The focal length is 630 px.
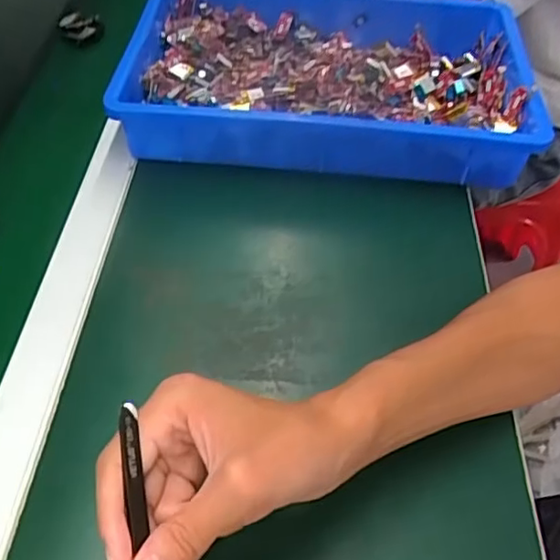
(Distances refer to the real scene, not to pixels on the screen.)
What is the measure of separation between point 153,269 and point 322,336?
14.1 centimetres

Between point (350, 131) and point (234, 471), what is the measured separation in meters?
0.33

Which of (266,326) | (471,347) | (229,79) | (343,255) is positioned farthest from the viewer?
(229,79)

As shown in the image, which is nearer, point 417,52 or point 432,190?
point 432,190

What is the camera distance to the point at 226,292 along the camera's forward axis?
473 millimetres

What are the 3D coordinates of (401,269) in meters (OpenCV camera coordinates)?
(0.096, -0.008, 0.503)

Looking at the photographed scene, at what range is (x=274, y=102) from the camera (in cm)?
56.0

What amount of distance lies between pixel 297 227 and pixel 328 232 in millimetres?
26

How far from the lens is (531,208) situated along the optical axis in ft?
3.48

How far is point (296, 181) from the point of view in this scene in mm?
558

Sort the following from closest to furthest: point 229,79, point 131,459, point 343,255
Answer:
point 131,459
point 343,255
point 229,79

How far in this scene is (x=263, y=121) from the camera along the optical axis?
52.1cm

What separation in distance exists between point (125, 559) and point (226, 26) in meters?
0.55

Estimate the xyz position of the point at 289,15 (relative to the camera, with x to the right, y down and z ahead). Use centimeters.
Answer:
(0.9, -28.0, 67.3)

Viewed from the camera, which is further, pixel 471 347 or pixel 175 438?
pixel 471 347

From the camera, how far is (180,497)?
30.6cm

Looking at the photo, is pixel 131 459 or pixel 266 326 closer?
pixel 131 459

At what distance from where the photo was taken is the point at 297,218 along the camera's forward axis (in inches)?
21.27

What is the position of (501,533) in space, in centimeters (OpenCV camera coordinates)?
(12.5, 14.2, 35.6)

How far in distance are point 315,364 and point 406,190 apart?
0.659ft

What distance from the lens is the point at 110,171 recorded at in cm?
56.0

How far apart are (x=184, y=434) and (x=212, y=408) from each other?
1.9cm

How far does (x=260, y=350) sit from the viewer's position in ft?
1.45
